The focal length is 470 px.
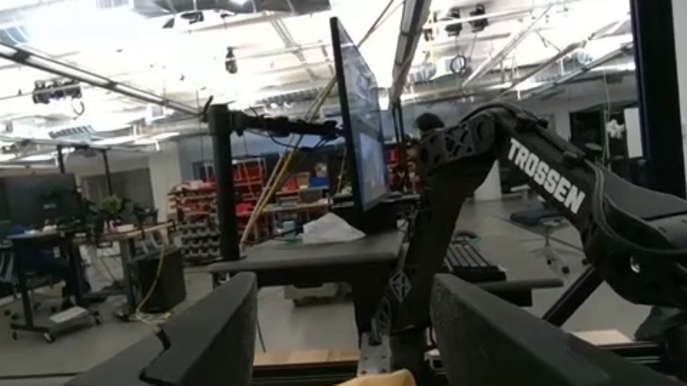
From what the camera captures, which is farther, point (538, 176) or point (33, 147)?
point (33, 147)

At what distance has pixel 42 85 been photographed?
4615 mm

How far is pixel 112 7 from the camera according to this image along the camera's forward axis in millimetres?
3340

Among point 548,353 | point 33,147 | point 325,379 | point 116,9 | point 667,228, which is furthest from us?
point 33,147

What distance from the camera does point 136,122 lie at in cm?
498.2

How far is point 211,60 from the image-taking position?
489.5cm

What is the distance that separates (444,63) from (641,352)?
4623 millimetres

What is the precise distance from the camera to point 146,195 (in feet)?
16.054

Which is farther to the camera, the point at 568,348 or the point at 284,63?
the point at 284,63

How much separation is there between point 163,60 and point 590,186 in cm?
507.4

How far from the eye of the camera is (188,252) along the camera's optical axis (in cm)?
394.4

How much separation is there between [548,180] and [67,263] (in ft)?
13.699

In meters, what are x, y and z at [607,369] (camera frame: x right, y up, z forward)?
(0.035, -0.024, 0.064)

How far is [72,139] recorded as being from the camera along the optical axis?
15.984ft

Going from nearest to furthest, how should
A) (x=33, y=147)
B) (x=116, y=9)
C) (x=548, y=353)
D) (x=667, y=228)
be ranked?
1. (x=548, y=353)
2. (x=667, y=228)
3. (x=116, y=9)
4. (x=33, y=147)

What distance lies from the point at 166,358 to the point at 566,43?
546.0 cm

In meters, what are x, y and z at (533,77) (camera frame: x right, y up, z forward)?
(1.919, 1.171, 4.947)

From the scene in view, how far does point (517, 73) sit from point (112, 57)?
13.647 ft

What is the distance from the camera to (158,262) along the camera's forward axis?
12.047 feet

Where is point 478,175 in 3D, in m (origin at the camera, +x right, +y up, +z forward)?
(0.145, 0.019, 0.518)

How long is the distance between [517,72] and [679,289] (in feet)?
16.775

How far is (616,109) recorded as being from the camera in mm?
4765
